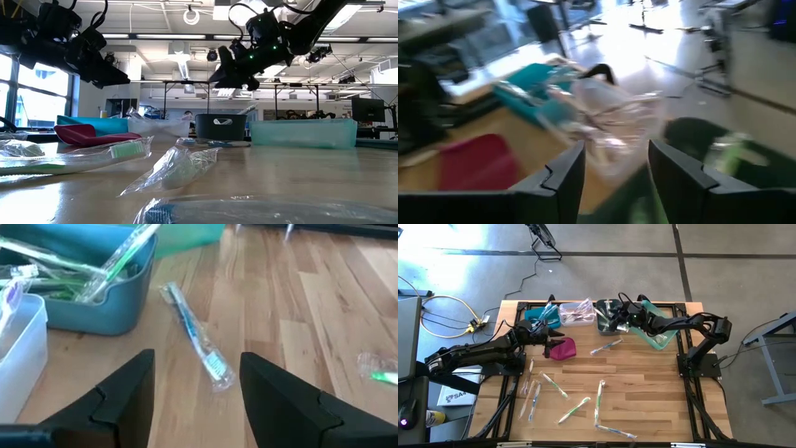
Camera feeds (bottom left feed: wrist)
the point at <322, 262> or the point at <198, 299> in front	the point at <198, 299>
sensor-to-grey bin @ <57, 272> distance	33.5 centimeters
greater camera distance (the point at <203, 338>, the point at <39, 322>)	the point at <203, 338>
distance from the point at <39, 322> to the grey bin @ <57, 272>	10.3 centimeters
